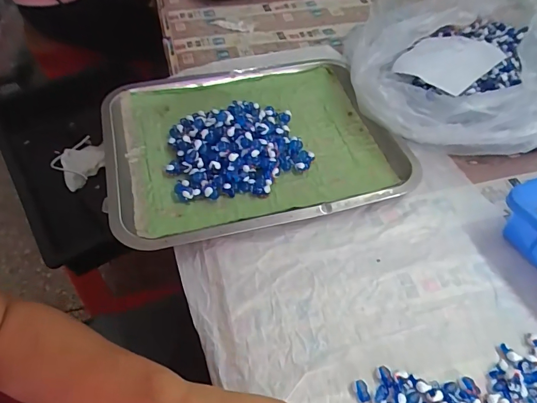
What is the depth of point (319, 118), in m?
0.478
